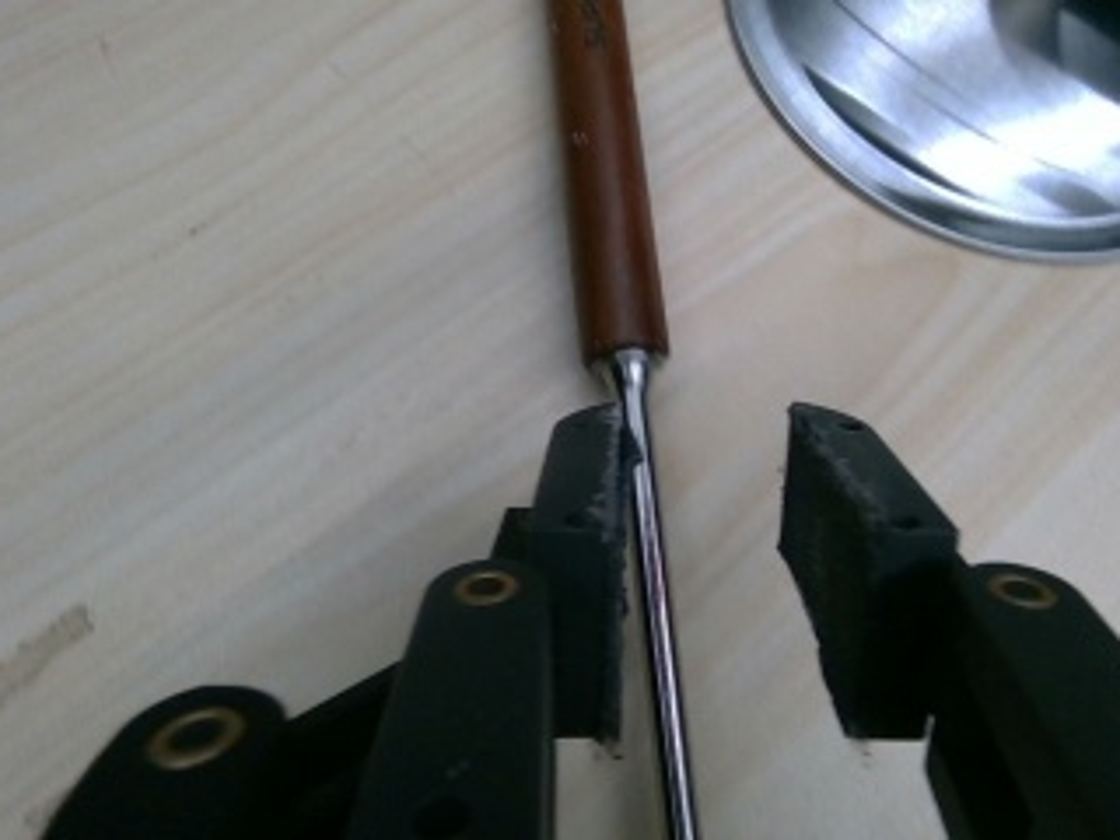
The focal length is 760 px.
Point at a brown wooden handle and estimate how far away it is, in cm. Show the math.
Pixel: (610, 239)
Edges: (570, 182), (642, 172)
Apparent size = √((642 − 570)² + (182 − 172)²) = 73 px
Physical size ≈ 1.5 cm
Distance = focal length × physical size / apparent size = 760 × 1.5 / 73 = 15.6 cm
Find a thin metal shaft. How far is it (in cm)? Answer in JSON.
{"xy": [628, 365], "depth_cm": 15.0}
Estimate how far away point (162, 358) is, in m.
0.15
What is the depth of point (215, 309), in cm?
15.5
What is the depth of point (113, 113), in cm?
16.5
